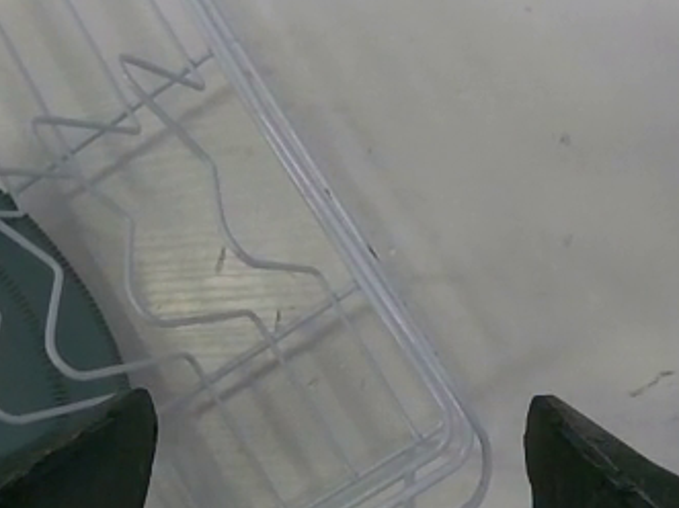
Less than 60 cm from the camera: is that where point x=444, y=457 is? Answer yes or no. yes
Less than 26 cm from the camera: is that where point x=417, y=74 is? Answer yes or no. no
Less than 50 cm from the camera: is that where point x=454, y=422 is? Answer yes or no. yes
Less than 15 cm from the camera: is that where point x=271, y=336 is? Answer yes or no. no
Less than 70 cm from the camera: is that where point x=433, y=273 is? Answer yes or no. yes
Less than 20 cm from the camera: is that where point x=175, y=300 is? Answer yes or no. no
